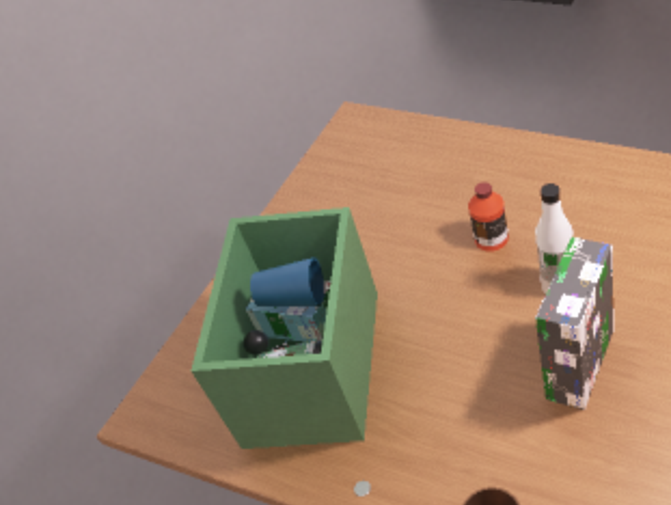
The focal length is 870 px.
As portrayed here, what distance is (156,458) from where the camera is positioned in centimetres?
146.6

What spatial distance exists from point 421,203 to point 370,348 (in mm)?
360

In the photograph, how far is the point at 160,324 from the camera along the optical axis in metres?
2.93

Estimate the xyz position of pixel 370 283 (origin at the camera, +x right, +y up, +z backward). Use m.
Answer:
(0.061, -0.054, -1.525)

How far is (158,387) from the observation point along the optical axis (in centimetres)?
156.1

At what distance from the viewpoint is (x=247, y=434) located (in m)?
1.40

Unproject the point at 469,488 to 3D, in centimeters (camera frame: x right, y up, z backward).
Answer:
(19.8, -34.9, -127.9)

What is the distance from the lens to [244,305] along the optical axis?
4.811ft

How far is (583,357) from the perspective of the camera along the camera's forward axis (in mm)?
1228

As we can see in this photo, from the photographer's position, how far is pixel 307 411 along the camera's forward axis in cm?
133.0

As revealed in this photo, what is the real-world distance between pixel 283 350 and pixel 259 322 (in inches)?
3.36

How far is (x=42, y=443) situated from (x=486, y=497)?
1876mm

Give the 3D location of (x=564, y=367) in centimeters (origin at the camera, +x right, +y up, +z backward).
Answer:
(33.5, -17.0, -125.3)

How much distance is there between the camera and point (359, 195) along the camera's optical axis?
5.794 feet

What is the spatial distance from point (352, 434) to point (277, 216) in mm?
370

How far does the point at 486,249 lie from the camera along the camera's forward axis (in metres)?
1.58
